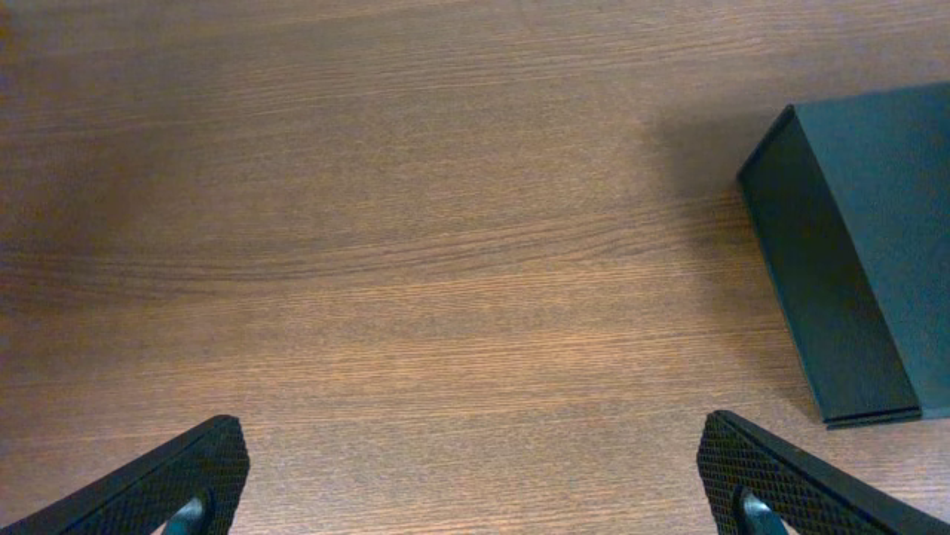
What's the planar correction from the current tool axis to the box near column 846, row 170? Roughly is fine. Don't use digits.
Twenty-one centimetres right, zero centimetres up.
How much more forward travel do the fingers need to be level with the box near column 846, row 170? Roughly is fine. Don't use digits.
Nineteen centimetres.
